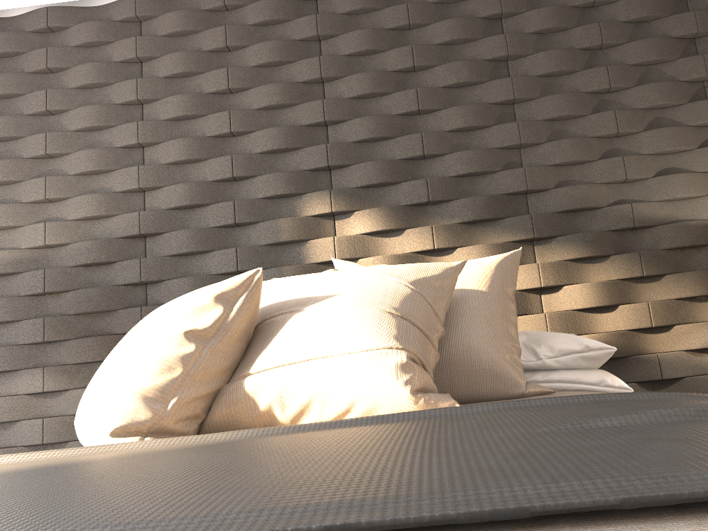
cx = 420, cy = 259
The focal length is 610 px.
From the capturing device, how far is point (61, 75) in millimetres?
2691

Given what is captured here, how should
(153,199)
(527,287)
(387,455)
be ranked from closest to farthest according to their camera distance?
(387,455)
(527,287)
(153,199)

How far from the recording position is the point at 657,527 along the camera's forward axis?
0.43 m

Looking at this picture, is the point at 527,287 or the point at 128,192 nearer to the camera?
the point at 527,287

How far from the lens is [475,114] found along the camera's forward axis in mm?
2524

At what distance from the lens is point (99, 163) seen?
2.57m

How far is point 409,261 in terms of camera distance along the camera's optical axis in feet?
8.02

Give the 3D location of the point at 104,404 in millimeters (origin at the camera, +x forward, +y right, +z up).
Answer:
(1249, -650, -297)

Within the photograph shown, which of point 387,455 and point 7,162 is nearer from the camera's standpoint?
point 387,455

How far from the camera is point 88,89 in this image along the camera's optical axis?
8.76 ft

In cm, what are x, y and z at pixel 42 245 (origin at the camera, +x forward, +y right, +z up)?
(252, -156, 6)

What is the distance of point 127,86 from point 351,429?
227cm

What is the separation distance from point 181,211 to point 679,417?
2.28 meters

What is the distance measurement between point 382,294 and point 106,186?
5.63 ft

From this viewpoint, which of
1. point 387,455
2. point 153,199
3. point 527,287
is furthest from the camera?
point 153,199

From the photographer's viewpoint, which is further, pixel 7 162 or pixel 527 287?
pixel 7 162

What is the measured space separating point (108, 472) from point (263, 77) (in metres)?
2.18

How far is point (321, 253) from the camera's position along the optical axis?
2.46 metres

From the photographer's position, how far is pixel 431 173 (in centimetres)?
253

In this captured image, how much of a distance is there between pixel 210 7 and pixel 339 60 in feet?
2.10

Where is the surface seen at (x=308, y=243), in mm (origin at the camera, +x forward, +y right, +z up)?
(2484, -461, 67)

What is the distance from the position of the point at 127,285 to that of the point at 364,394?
1637 millimetres

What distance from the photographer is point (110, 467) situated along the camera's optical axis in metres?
0.80
